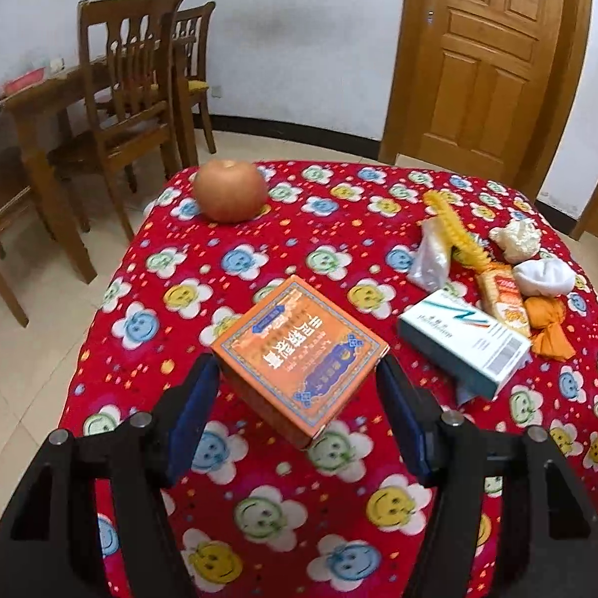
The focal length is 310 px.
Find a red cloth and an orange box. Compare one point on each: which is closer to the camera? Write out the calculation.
Red cloth: at (341, 225), depth: about 30.3 cm
Orange box: at (297, 358), depth: about 9.8 cm
Depths: 9.8 < 30.3
Closer: orange box
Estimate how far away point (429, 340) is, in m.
0.189
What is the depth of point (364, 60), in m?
1.280
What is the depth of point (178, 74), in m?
0.972
